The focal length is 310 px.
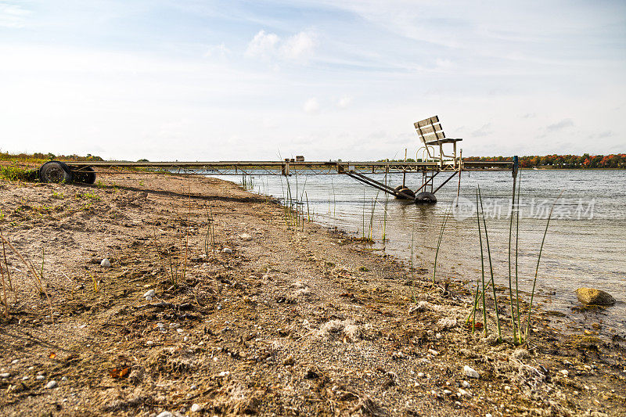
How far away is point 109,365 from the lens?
2.45 m

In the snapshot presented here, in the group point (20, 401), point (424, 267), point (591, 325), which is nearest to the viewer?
point (20, 401)

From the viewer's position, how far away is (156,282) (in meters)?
4.11

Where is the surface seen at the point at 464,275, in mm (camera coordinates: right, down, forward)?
(2774, 1218, 5613)

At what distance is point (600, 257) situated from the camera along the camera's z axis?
6633mm

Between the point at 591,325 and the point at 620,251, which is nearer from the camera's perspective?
the point at 591,325

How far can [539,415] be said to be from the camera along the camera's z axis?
2320 mm

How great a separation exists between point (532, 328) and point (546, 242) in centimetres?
574

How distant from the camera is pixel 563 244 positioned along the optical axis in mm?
7785

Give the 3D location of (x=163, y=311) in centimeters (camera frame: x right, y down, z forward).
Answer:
(-166, 115, 341)

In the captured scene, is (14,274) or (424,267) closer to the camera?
(14,274)

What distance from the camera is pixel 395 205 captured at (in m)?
16.5

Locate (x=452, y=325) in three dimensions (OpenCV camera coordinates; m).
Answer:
(1.64, 1.37, 3.59)

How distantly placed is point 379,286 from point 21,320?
14.1ft

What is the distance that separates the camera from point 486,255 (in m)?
6.94

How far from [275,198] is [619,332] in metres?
17.0

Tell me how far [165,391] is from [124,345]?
76 centimetres

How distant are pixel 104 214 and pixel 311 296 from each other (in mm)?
5838

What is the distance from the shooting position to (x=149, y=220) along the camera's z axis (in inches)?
315

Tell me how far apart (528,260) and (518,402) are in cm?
493

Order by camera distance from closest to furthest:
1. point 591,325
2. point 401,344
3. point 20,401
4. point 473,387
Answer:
point 20,401
point 473,387
point 401,344
point 591,325

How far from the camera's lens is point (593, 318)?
12.9 feet

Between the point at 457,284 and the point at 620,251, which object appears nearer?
the point at 457,284
